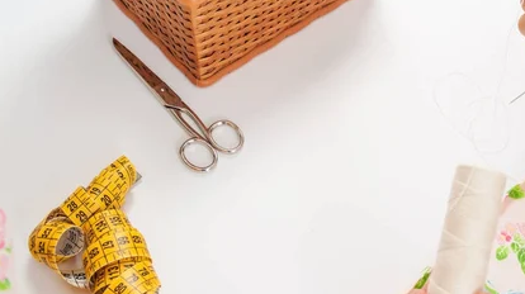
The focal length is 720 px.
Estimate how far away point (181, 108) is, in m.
0.77
